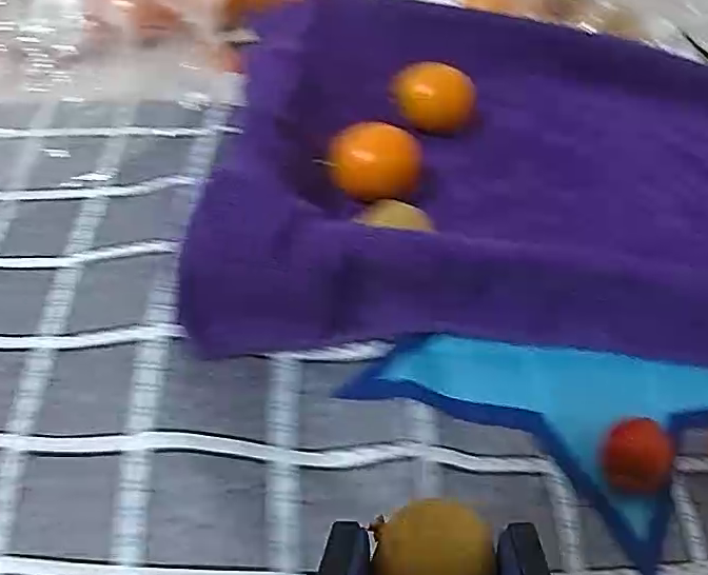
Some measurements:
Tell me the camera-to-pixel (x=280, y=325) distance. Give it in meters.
0.198 m
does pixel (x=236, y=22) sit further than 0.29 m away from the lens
yes
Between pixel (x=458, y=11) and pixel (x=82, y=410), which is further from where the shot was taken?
pixel (x=458, y=11)
